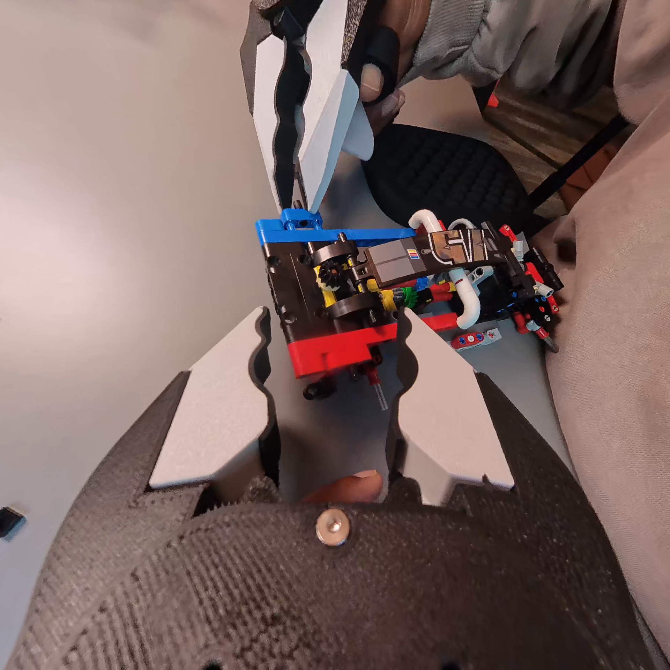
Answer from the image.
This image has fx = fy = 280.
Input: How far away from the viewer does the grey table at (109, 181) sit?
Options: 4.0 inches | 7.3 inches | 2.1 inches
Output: 7.3 inches
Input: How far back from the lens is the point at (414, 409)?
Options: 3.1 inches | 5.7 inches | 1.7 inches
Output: 3.1 inches
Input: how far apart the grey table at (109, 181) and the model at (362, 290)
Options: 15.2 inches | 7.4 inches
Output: 7.4 inches
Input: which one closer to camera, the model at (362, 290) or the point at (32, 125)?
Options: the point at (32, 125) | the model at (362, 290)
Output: the model at (362, 290)
